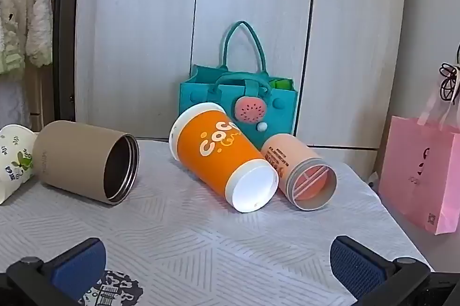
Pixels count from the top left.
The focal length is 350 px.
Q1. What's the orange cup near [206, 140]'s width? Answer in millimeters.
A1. Around 68mm.

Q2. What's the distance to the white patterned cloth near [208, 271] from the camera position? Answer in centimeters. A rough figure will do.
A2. Around 27cm.

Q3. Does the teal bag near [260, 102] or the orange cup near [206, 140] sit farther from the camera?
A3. The teal bag.

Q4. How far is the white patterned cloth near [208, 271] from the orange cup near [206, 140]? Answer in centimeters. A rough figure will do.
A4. Around 16cm.

